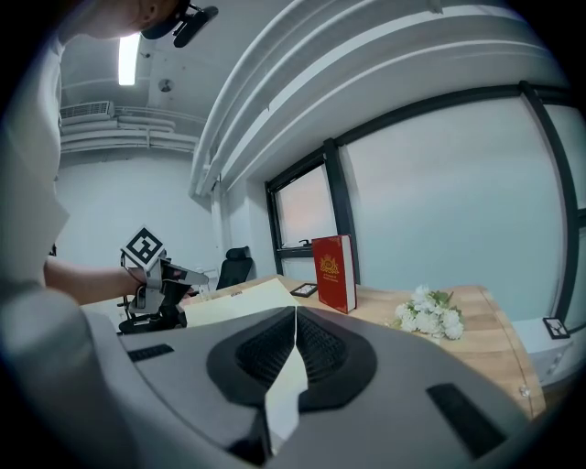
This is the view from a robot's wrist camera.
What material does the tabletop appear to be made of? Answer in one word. Wood
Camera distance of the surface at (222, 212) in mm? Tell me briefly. 1882 millimetres or so.
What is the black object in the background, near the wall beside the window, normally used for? Sitting on
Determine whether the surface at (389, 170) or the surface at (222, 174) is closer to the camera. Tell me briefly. The surface at (389, 170) is closest.
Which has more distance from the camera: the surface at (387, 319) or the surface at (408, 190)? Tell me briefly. My answer is the surface at (408, 190).
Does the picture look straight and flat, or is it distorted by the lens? It is strongly distorted by a wide fisheye lens, with curved lines and dark corners.
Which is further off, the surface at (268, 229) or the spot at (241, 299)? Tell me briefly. Farther: the surface at (268, 229)
